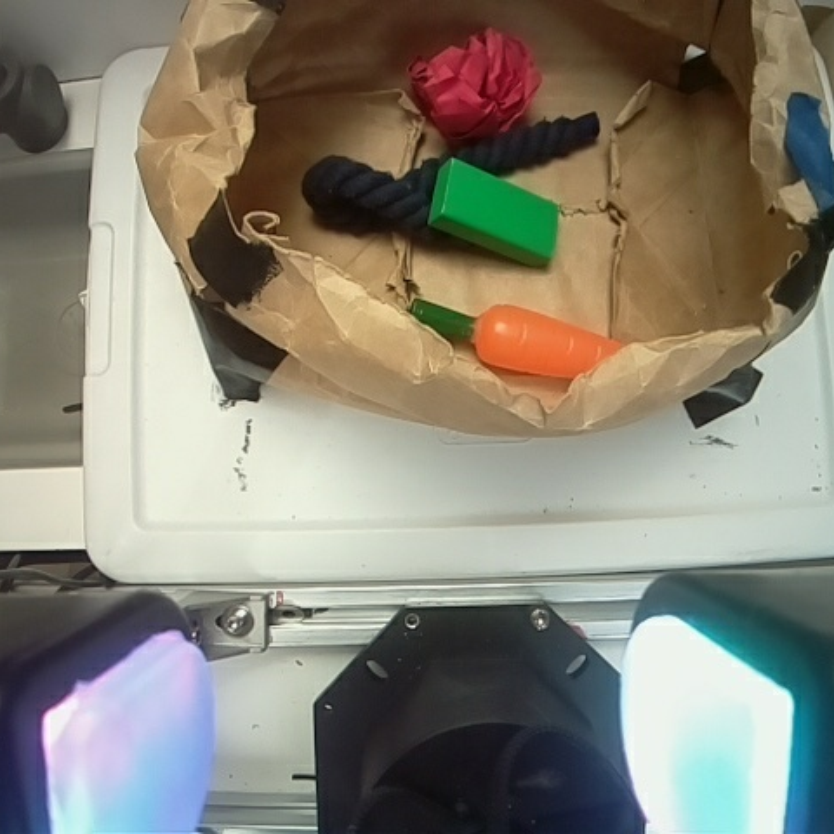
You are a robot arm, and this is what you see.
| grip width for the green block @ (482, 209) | 31 mm. |
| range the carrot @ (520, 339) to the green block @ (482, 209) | 61 mm. |
